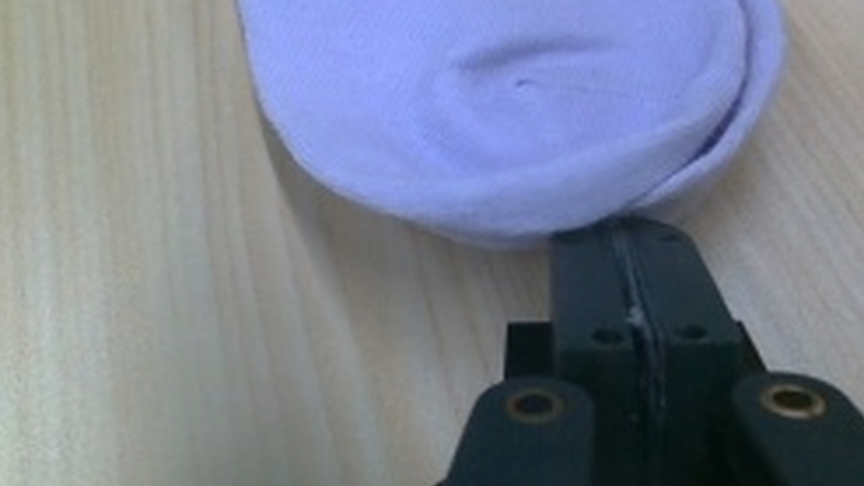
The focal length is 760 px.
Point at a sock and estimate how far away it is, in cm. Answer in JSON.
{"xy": [515, 40], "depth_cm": 11.4}
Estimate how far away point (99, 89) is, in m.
0.140
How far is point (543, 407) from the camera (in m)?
0.065
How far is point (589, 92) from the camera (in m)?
0.107
